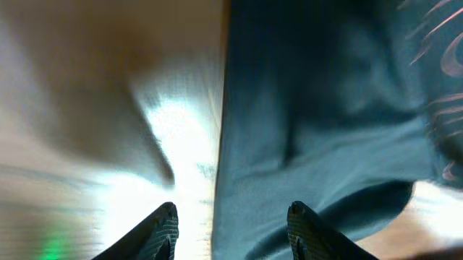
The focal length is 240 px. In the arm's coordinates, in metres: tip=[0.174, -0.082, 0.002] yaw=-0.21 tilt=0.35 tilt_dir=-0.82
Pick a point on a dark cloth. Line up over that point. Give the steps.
Dark cloth: pixel (325, 144)
Spot straight below the gripper: (220, 180)
Error right in the image ≈ 0.054 m
Error up in the image ≈ 0.010 m
Image right, in the arm's axes = (cos(yaw), sin(yaw)) = (cos(-0.21), sin(-0.21)) = (0.978, -0.208)
Image up, in the arm's axes = (-sin(yaw), cos(yaw)) = (0.208, 0.978)
Move = error right × image right + error up × image up = 0.054 × (0.978, -0.208) + 0.010 × (0.208, 0.978) = (0.055, -0.001) m
New position = tip + move = (0.174, -0.082) + (0.055, -0.001) = (0.229, -0.083) m
Length of the move = √(0.055² + (-0.001)²) = 0.055 m
Already lined up (within 0.02 m)? 0.055 ≥ 0.02, so no
